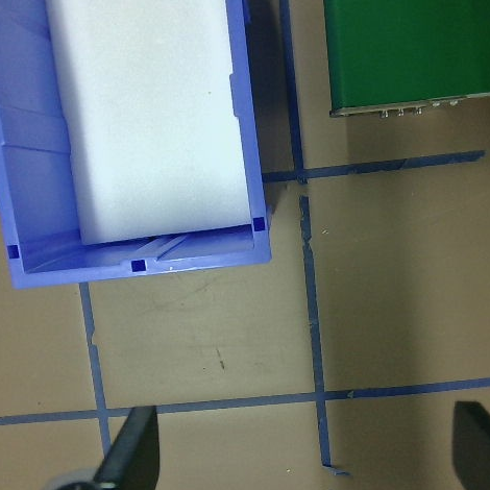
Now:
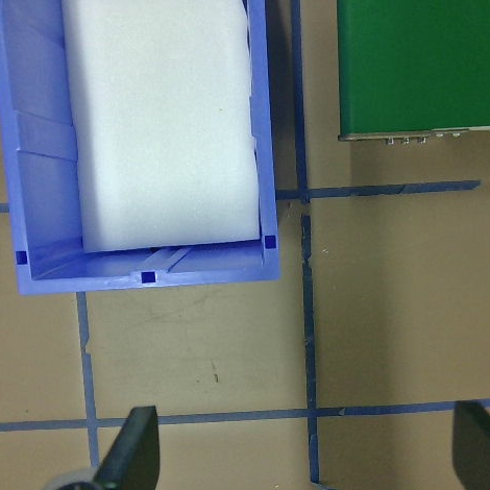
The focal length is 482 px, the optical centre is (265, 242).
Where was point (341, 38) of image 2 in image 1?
[327, 9]
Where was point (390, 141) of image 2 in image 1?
[384, 114]
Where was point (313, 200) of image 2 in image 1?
[310, 181]
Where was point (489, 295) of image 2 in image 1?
out of view
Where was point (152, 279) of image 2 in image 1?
[142, 268]
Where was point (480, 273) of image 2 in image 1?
[488, 247]
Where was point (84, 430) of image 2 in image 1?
[96, 420]
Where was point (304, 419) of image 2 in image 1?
[313, 403]
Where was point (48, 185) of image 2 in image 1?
[38, 178]
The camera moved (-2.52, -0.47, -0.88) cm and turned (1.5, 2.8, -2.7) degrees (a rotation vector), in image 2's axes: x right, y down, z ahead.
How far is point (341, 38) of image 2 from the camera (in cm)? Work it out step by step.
Match in image 1: (327, 9)
Lens distortion: small
Corrected for the turn = (327, 9) rotated by (-1.5, -2.8, 2.7) degrees = (313, 28)
Shift in x = 313 − 341 = -28 px
Pixels from centre = 313 − 265 = 48 px
Depth = (focal length × move right − pixels from centre × move ahead) ÷ shift = (482 × (-2.52) − 48 × (-0.88)) ÷ (-28) = (-1214.64 − (-42.24)) ÷ (-28) = -1172.4 ÷ (-28) = 41.9 cm
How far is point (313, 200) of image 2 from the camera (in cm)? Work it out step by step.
Match in image 1: (310, 181)
Lens distortion: small
Corrected for the turn = (310, 181) rotated by (-1.5, -2.8, 2.7) degrees = (289, 196)
Shift in x = 289 − 313 = -24 px
Pixels from centre = 289 − 265 = 24 px
Depth = (focal length × move right − pixels from centre × move ahead) ÷ shift = (482 × (-2.52) − 24 × (-0.88)) ÷ (-24) = (-1214.64 − (-21.12)) ÷ (-24) = -1193.52 ÷ (-24) = 49.7 cm
